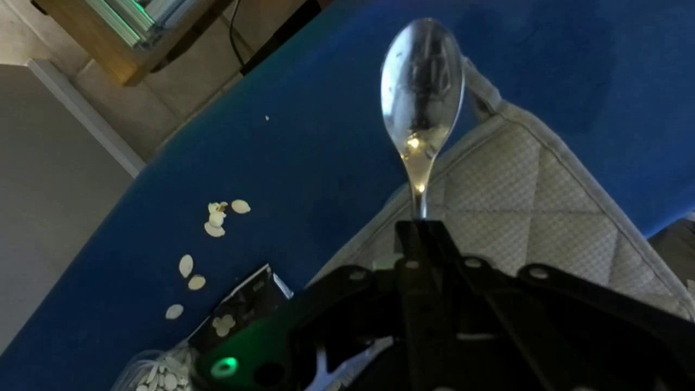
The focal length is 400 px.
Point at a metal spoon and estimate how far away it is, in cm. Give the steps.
Pixel: (423, 63)
Endpoints: (383, 119), (456, 119)
Apparent span = 456 − 383 = 73 px
Actual span ≈ 3.1 cm
Distance from the camera = focal length × actual span ÷ apparent span = 400 × 3.1 ÷ 73 = 17.0 cm
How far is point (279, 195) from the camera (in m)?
0.38
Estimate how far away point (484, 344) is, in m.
0.09
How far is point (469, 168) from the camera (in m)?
0.24
